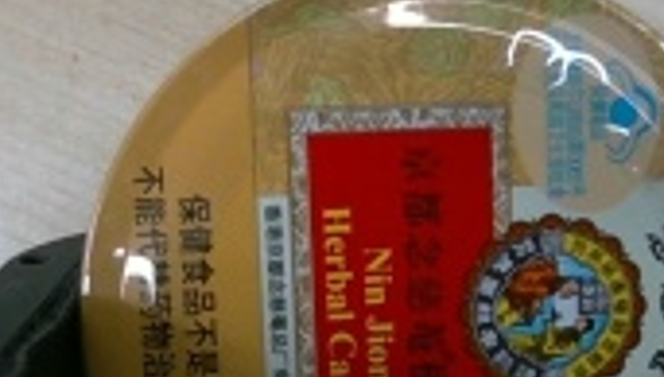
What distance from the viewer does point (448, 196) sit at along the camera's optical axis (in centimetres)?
6.9

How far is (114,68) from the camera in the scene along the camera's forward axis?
0.105m

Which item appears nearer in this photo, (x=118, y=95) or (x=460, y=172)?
(x=460, y=172)

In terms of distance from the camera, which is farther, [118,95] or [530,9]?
[118,95]

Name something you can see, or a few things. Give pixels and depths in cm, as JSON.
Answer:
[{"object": "tin", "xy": [425, 293], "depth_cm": 7.3}]

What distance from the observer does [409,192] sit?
69 mm

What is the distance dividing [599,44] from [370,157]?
0.069 ft

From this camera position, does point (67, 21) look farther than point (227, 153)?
Yes

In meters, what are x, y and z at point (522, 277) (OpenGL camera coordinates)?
(0.016, -0.008, -0.071)

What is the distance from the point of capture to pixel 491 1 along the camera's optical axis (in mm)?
70

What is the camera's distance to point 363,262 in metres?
0.070

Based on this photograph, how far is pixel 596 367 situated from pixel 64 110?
2.73 inches

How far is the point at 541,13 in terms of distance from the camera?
0.070m

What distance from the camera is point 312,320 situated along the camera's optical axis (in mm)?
76

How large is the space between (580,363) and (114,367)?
0.146ft

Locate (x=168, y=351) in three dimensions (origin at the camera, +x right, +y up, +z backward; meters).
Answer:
(-0.014, -0.014, -0.070)

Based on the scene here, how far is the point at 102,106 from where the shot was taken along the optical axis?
0.347ft
